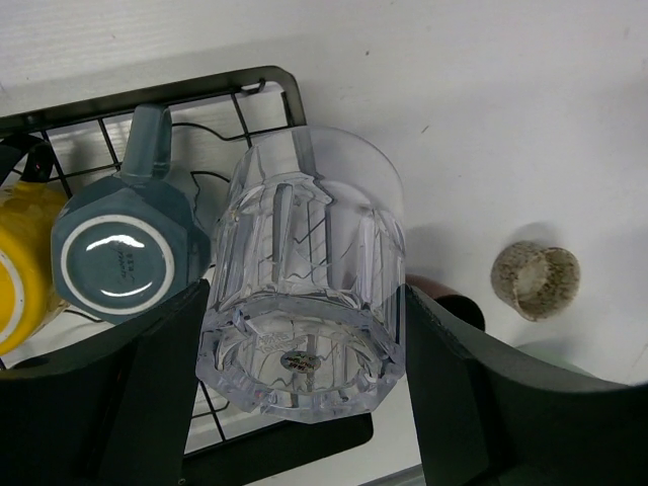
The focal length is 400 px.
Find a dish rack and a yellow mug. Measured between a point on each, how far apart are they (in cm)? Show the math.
Dish rack: pixel (221, 111), depth ≈ 29.3 cm
Yellow mug: pixel (30, 207), depth ≈ 22.3 cm
Gap in the image plane ≈ 11.9 cm
Depth gap = 29.3 - 22.3 = 7.0 cm
Total distance = sqrt(gap in the image plane^2 + depth gap^2) = sqrt(11.9^2 + 7.0^2) = 13.8 cm
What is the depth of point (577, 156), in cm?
37.9
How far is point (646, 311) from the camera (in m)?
0.449
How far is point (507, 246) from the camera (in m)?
0.386
